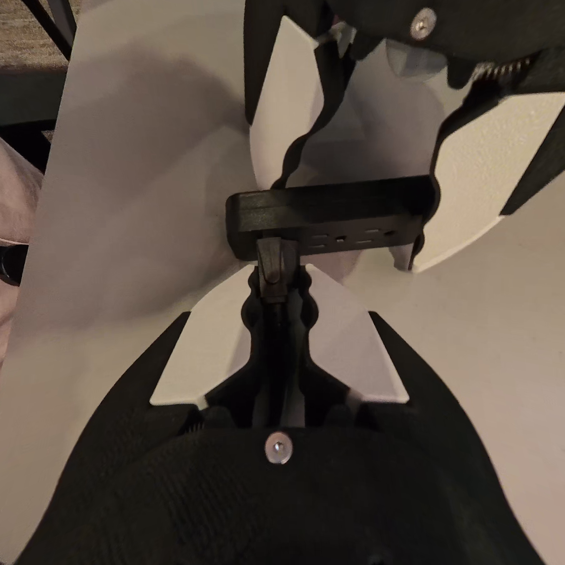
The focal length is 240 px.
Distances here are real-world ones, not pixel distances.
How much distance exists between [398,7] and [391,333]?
0.307 ft

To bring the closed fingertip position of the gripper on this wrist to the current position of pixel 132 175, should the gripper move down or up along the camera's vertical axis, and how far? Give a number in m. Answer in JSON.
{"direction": "up", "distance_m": 0.071}

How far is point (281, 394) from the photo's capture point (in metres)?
0.131

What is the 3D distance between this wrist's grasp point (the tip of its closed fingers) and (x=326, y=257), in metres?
0.033

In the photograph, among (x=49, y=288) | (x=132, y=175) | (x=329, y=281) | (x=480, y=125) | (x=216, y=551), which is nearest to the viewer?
(x=216, y=551)

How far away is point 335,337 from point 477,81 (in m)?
0.102

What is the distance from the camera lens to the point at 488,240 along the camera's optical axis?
15.6 centimetres

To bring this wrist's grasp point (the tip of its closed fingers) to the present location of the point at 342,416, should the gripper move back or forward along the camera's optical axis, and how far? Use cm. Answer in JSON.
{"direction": "back", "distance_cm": 8.7}

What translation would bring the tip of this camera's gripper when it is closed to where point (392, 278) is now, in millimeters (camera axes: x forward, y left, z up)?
(5, -71, -4)

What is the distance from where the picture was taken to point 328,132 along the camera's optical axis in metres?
0.180

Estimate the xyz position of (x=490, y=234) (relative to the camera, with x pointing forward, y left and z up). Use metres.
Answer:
(0.158, -0.138, 0.032)

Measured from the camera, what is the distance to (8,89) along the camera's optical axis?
0.335 metres

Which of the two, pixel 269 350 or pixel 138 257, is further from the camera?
pixel 138 257

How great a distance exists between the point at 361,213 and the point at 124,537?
0.130 meters

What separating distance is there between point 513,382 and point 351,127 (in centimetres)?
19.7

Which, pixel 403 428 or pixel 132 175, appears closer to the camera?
pixel 403 428

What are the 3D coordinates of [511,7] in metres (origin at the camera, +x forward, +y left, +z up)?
(0.055, -0.053, 0.064)

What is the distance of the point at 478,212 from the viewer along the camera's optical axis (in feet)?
0.310

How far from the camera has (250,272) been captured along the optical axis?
12.0 cm

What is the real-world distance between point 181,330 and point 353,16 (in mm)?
110

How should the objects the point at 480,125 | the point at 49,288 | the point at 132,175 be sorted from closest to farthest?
1. the point at 480,125
2. the point at 49,288
3. the point at 132,175

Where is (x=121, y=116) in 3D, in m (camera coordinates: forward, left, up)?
(0.185, 0.126, 0.129)

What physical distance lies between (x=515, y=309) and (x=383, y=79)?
19.8cm

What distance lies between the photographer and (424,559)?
0.121 feet

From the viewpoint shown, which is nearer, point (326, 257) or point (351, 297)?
point (351, 297)

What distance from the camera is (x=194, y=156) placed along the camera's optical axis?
0.175 m

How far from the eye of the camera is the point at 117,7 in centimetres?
21.8
